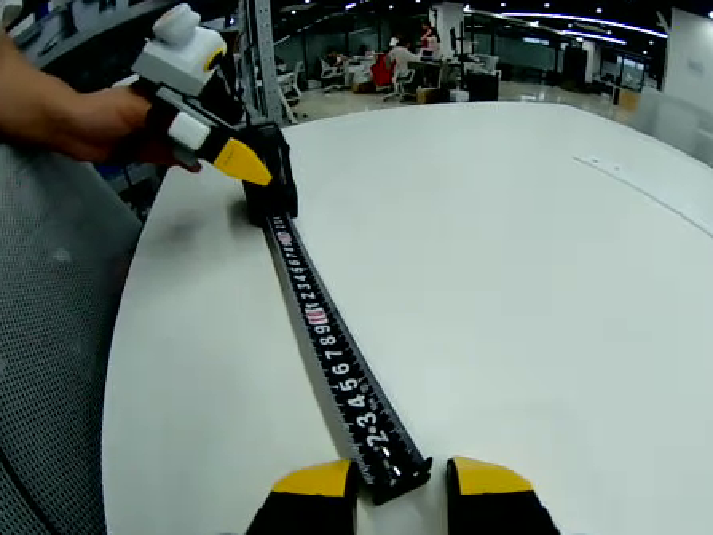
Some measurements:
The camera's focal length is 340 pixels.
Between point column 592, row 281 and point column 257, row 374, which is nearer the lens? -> point column 257, row 374
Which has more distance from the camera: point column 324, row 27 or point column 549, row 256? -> point column 324, row 27
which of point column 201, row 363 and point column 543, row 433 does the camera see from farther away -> point column 201, row 363
